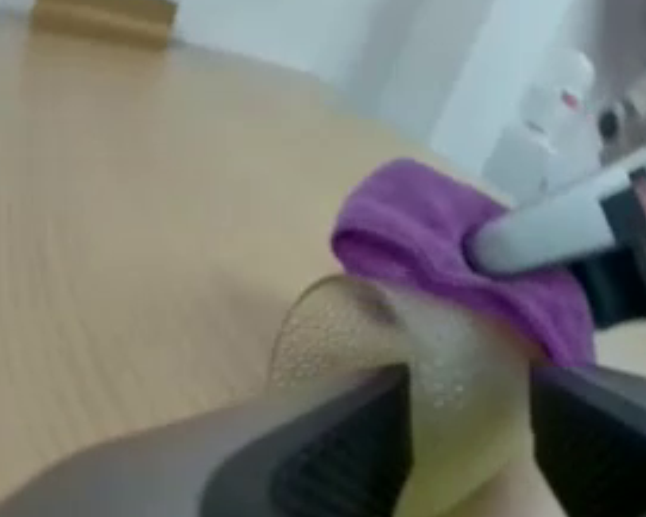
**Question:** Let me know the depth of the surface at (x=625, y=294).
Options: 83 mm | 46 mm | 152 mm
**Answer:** 152 mm

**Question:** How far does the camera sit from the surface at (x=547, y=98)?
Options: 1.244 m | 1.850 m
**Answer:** 1.244 m

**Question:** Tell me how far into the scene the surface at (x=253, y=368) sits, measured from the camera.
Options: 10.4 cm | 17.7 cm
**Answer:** 17.7 cm

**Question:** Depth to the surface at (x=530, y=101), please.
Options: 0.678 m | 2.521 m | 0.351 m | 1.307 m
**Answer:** 1.307 m

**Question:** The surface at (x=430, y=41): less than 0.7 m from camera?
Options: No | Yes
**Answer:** No

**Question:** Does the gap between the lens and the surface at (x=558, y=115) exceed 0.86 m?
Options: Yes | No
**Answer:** Yes

